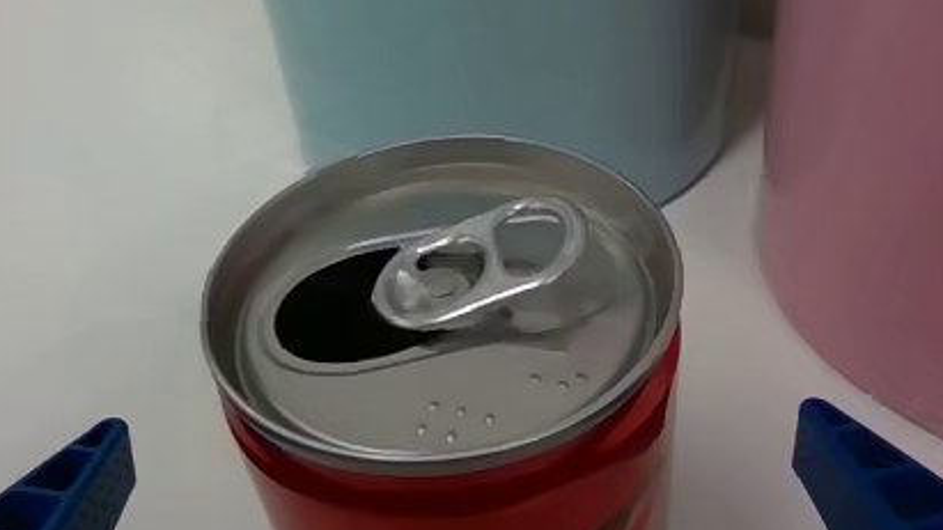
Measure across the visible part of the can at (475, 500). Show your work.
Actual size ≈ 4.7 cm
Edges: (257, 485), (665, 514)
Size in pixels = √((665 − 257)² + (514 − 485)²) = 409 px
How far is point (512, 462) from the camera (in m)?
0.081
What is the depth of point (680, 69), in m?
0.248
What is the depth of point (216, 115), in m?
0.340
